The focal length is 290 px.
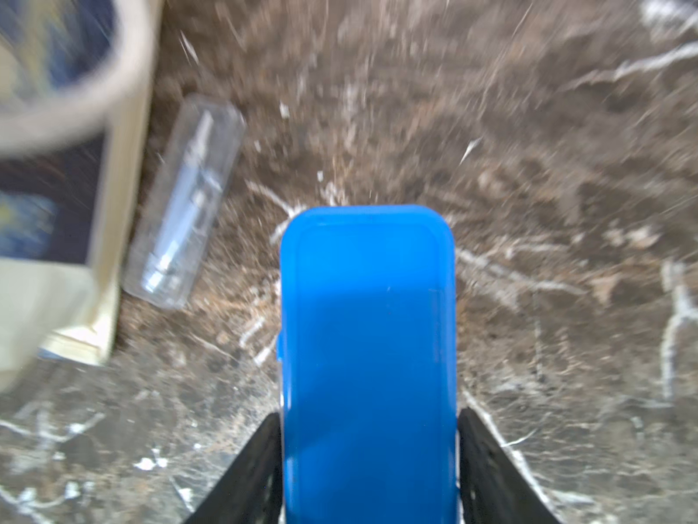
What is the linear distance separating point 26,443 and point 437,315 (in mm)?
327

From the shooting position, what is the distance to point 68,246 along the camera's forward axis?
0.189 m

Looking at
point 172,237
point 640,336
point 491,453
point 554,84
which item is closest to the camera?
point 491,453

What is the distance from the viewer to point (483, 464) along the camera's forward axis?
0.068 meters

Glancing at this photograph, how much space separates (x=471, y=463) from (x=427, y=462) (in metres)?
0.011

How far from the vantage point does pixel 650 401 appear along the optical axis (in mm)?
147

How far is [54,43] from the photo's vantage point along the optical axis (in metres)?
0.158

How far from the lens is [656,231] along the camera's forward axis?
0.508ft

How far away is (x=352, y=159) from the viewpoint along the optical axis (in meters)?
0.203

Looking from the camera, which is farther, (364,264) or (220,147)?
(220,147)

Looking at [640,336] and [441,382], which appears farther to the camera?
[640,336]

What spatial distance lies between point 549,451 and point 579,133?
0.577 ft

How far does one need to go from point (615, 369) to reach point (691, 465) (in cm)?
5.4

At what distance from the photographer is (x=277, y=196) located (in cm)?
21.2

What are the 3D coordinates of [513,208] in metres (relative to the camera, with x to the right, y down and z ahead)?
(0.103, -0.031, 0.175)

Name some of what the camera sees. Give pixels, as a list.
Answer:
- clear tube [182,200]

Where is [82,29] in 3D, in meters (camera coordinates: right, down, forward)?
(-0.142, -0.116, 0.168)

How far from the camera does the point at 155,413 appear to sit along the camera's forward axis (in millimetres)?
214
